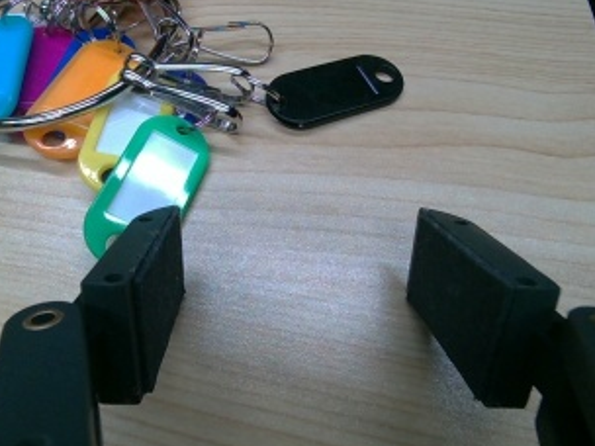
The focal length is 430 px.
Of the two, the green tag near (145, 182) and the black tag near (333, 87), which one is farther back?
The black tag is more distant.
Is the point at (290, 319) less than 17 cm out from the lens? (yes/no)
Yes
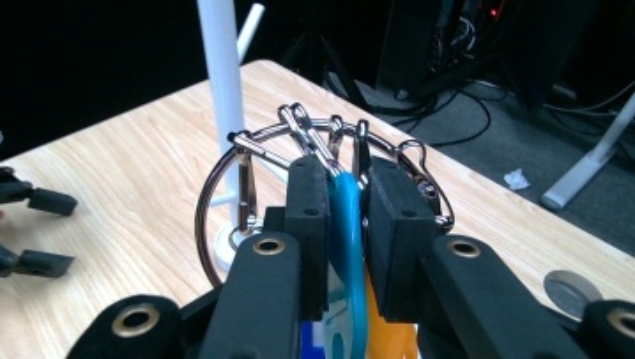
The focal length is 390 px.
Of the two, the point at (538, 142) and the small grey disc near (570, 290), which one is farther back?
The point at (538, 142) is more distant.
Is the point at (559, 94) less than 90 cm out from the lens? (yes/no)
No
